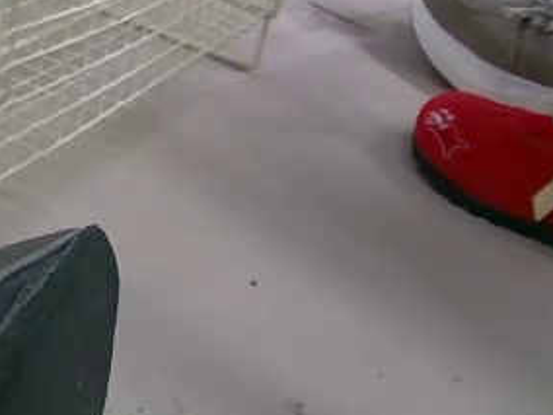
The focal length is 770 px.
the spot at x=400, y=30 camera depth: 523 millimeters
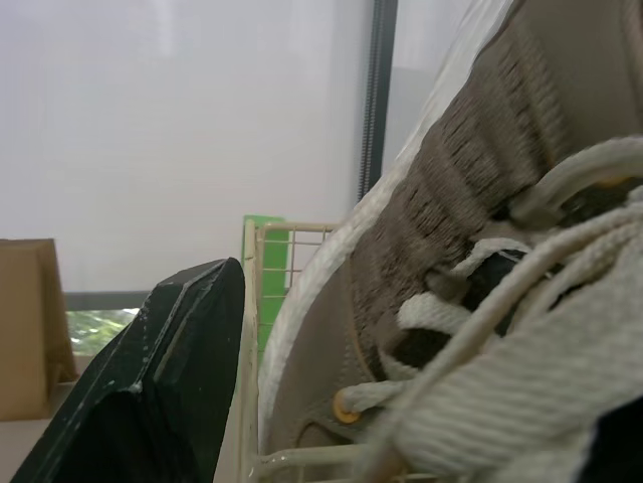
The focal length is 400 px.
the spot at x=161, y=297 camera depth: 73 millimeters
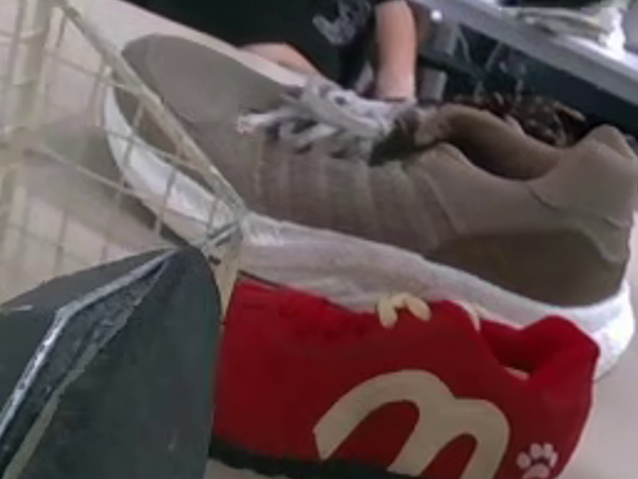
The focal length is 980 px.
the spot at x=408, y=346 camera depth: 311 millimeters
